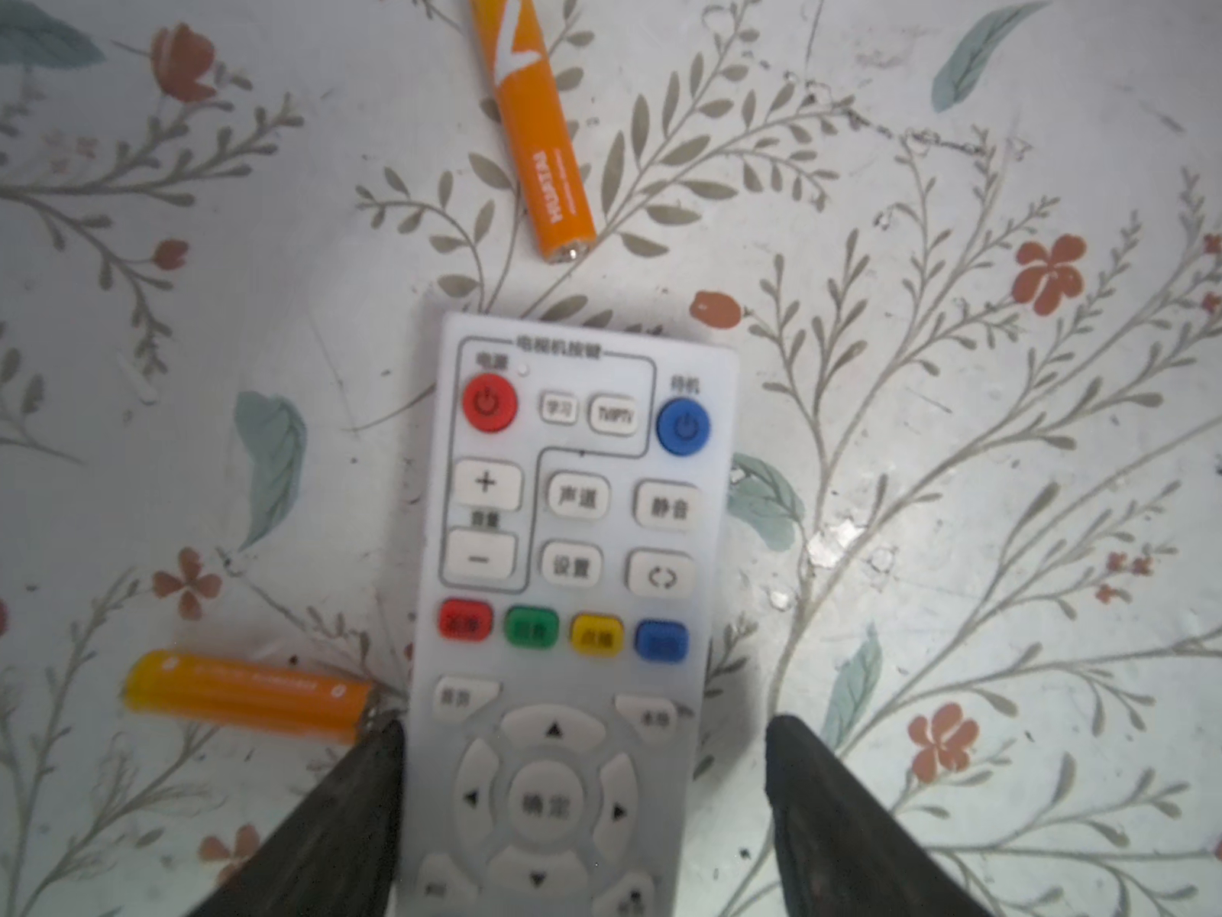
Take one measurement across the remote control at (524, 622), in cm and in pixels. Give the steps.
Actual size ≈ 4.7 cm
Edge pixels: (417, 613), (708, 639)
Size in the image = sqrt((708 - 417)^2 + (639 - 613)^2) = 292 px
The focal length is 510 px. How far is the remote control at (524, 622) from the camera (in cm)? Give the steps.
Depth = focal length * actual size / size in the image = 510 * 4.7 / 292 = 8.2 cm
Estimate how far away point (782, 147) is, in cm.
9.3
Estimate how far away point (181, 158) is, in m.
0.092
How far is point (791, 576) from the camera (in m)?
0.101
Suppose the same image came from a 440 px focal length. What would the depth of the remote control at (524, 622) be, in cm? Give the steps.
Depth = focal length * actual size / size in the image = 440 * 4.7 / 292 = 7.1 cm
